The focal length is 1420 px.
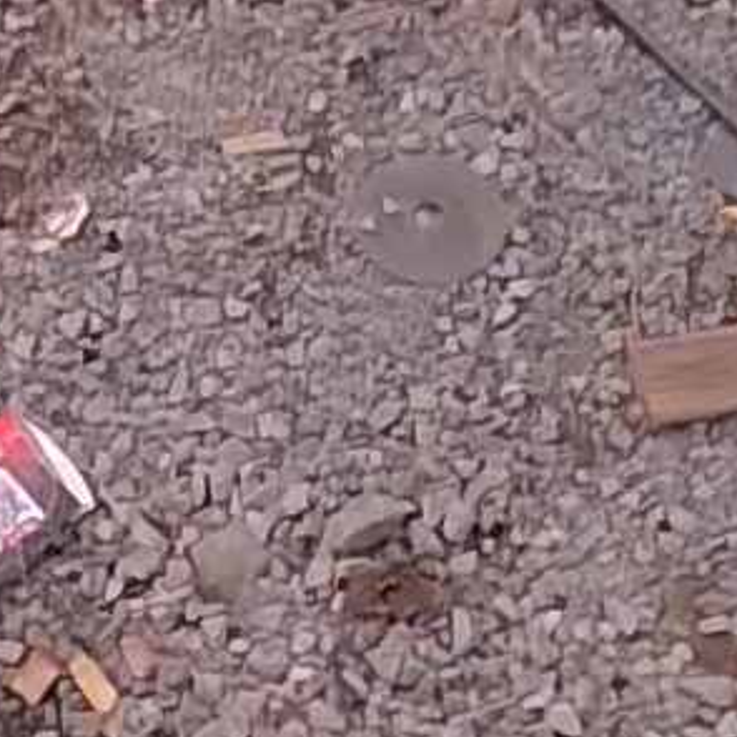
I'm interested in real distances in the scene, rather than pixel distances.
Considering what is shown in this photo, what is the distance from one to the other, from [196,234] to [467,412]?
14.0 centimetres

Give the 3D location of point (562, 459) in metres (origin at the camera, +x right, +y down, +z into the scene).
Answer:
(0.078, 0.037, 0.583)

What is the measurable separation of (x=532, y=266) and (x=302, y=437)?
13.1cm

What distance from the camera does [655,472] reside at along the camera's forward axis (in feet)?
1.917

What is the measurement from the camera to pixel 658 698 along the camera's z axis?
0.540m

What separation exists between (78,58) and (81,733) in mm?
310

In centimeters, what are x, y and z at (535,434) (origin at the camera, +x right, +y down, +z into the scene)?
(6.7, 2.7, 58.6)

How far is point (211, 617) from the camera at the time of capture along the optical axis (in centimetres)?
53.5

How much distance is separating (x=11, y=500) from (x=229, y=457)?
86 mm

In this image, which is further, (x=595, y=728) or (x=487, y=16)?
(x=487, y=16)

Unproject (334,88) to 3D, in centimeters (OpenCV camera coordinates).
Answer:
(-1.6, -13.1, 66.5)

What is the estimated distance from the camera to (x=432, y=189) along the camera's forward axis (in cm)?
63.7

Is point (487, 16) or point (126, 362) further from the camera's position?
point (487, 16)

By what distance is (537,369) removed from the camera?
601 mm

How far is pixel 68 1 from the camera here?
0.660 meters

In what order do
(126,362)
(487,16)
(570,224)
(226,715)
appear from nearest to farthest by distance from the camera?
1. (226,715)
2. (126,362)
3. (570,224)
4. (487,16)

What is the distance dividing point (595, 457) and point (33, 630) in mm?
232

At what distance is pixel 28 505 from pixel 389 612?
5.63 inches

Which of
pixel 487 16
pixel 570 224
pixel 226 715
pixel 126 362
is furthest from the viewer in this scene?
pixel 487 16

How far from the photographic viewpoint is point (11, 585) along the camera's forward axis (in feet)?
1.721

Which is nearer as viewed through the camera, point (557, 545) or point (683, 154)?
point (557, 545)

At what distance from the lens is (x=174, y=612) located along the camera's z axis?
1.750 feet

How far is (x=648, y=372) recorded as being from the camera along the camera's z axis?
1.985 feet
